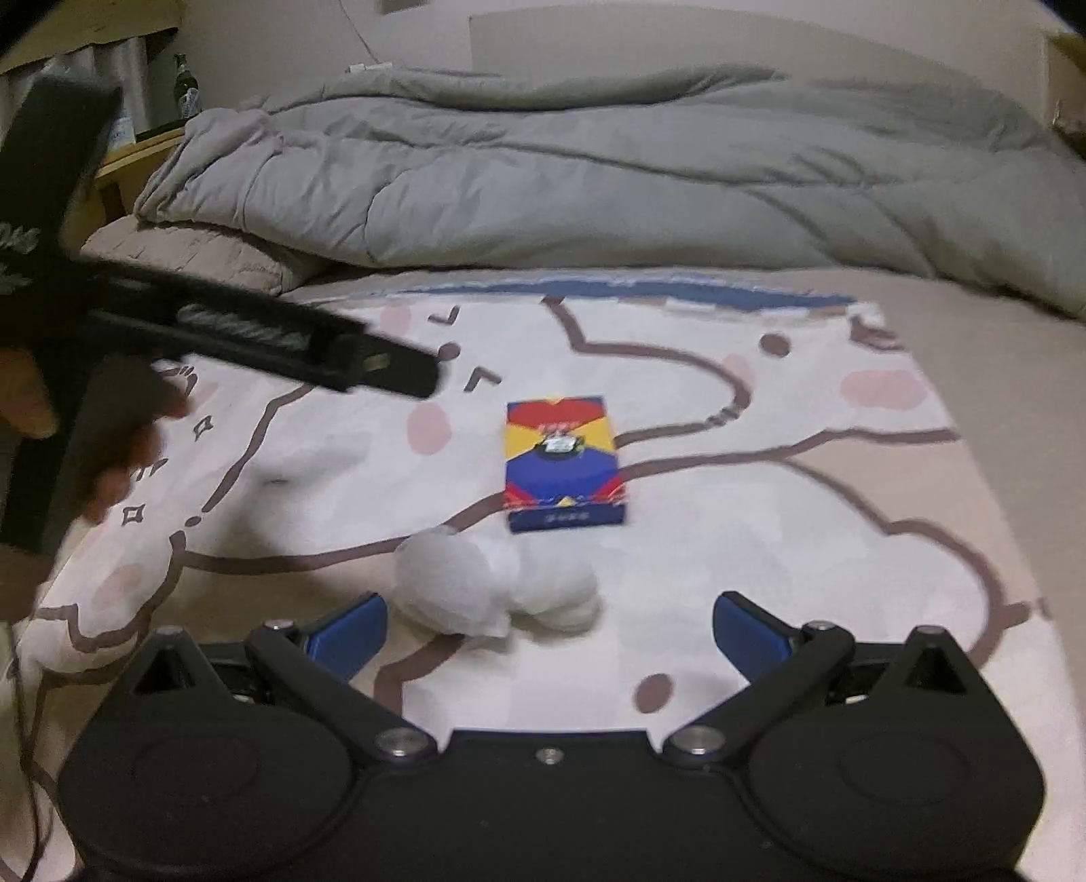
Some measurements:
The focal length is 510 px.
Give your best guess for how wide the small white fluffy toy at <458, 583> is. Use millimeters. Approx. 39 mm
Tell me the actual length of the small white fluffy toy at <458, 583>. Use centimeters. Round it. Approx. 8 cm
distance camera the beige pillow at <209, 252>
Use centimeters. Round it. Approx. 53 cm
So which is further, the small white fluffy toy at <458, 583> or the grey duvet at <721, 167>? The grey duvet
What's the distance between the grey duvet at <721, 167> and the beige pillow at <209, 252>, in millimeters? Approx. 669 mm
